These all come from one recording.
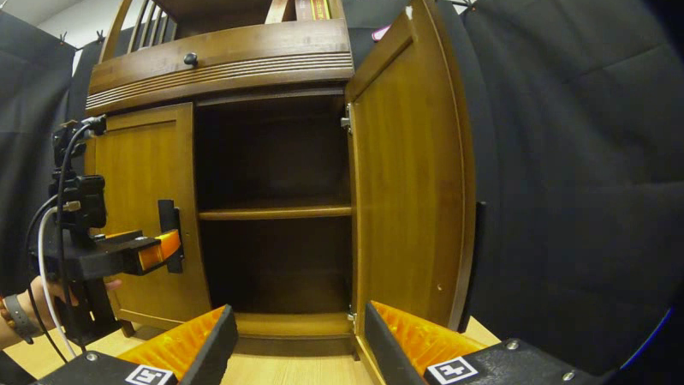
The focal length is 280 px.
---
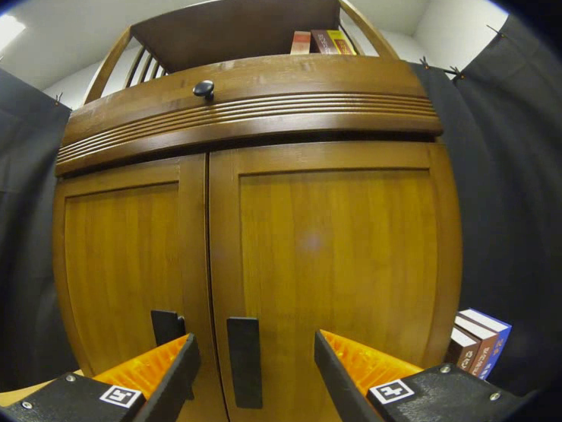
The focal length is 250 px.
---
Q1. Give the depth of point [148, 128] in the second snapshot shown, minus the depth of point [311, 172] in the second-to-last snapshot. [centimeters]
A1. -52.0

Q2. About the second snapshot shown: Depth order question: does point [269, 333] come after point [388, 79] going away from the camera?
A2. No

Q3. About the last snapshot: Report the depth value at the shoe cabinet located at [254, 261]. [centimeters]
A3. 23.3

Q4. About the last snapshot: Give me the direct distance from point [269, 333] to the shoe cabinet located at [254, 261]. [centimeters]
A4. 8.9

